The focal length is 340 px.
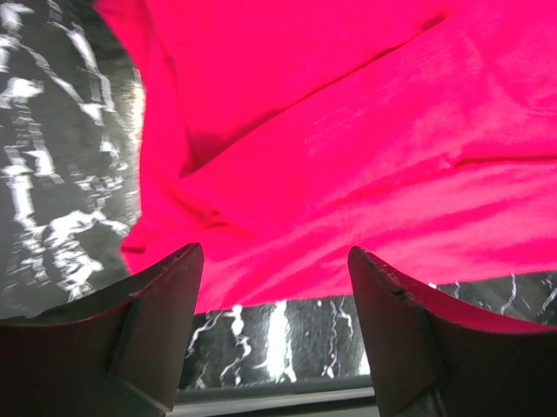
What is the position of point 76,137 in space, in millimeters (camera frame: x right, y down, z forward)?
(-114, -42, 189)

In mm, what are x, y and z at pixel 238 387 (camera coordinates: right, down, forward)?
(-35, 147, 283)

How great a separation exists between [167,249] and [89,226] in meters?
0.051

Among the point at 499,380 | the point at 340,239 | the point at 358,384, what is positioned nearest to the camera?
the point at 499,380

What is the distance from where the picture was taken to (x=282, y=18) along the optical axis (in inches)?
6.80

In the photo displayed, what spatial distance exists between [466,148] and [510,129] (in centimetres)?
3.1

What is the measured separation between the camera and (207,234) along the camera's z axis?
21.0 centimetres

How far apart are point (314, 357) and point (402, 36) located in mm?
243

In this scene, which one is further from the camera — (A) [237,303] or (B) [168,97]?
(A) [237,303]

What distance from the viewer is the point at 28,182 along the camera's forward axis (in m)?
0.194

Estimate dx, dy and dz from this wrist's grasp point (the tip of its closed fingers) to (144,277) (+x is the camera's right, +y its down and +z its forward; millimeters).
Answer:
(-40, 1, -46)

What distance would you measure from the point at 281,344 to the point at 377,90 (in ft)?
0.658

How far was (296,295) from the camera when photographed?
245mm

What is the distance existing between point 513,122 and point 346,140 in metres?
0.112

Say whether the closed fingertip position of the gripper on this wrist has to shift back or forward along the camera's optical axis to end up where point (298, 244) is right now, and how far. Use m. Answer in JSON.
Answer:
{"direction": "forward", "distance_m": 0.078}

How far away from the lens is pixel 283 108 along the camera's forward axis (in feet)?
0.628

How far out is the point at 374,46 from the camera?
18.4 centimetres

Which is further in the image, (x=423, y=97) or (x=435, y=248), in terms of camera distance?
(x=435, y=248)

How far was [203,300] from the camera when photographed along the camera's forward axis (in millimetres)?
237

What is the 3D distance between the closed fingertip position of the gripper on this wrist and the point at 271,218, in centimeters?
5.5

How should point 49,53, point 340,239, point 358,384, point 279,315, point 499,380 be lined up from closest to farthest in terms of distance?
point 499,380 < point 49,53 < point 340,239 < point 279,315 < point 358,384

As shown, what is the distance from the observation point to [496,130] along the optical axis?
0.214m

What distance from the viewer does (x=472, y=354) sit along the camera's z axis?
0.177ft

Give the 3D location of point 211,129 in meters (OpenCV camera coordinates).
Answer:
(-0.039, -0.047, 0.191)

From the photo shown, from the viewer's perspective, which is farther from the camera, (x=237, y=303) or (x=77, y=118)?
(x=237, y=303)

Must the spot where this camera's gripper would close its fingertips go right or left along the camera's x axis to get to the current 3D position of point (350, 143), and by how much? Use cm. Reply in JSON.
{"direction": "right", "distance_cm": 4.3}

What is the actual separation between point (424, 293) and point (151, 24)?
174 millimetres
